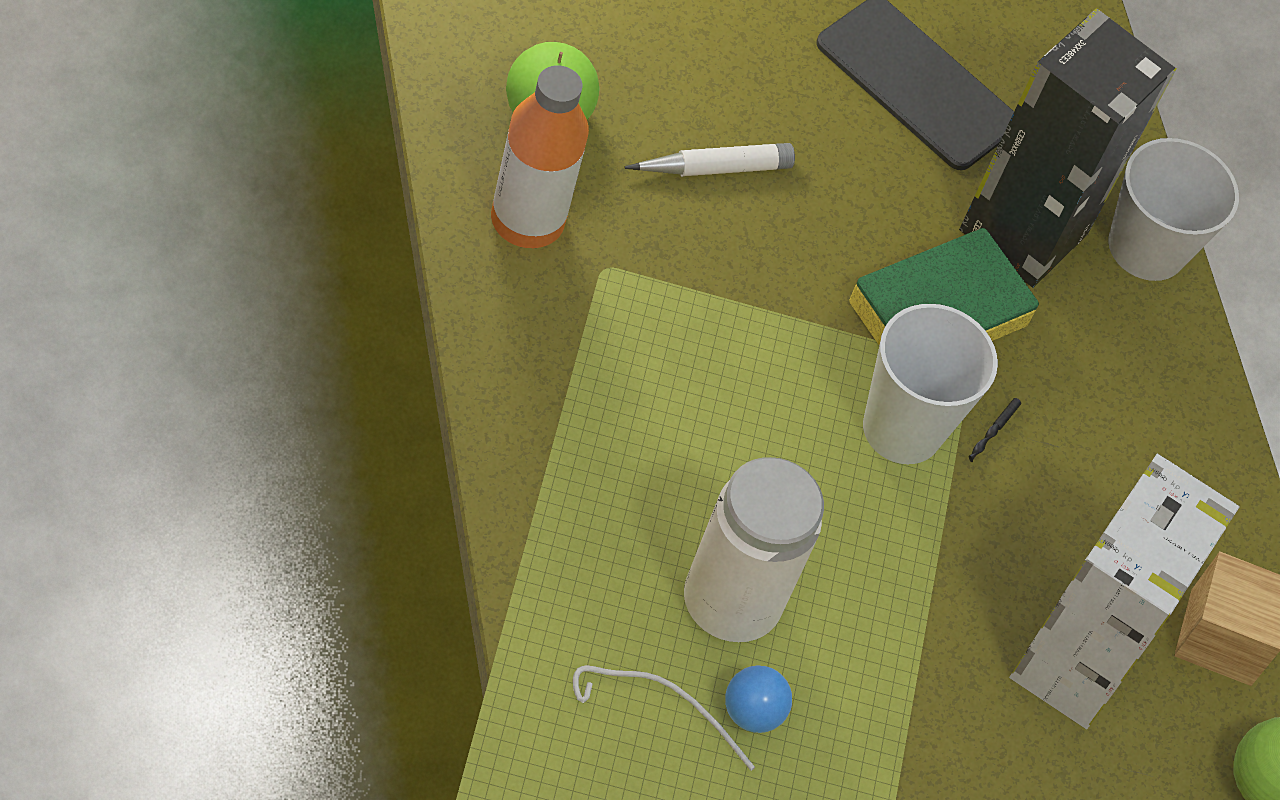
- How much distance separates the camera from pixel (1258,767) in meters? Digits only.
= 1.78
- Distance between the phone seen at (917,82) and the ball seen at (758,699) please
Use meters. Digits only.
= 0.56
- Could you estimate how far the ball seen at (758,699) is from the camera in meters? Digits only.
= 1.75
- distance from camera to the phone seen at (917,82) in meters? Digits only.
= 2.08
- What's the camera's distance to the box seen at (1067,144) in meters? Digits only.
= 1.89
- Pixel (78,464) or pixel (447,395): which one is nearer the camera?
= pixel (447,395)
